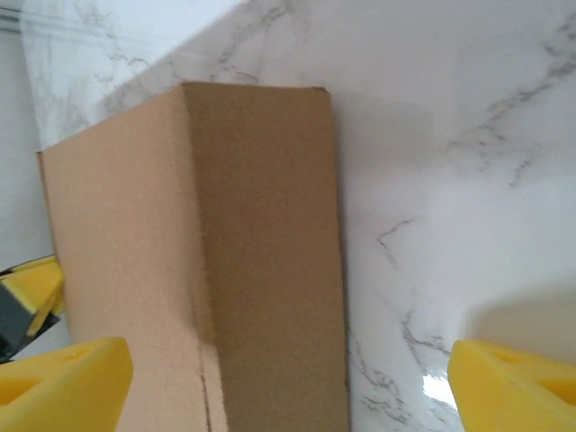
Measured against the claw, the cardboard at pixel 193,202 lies left.
